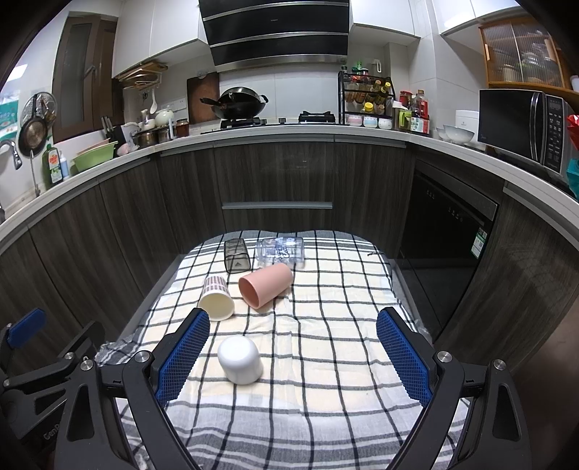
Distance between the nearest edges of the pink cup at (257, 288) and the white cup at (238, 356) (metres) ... 0.11 metres
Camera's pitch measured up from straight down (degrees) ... 62°
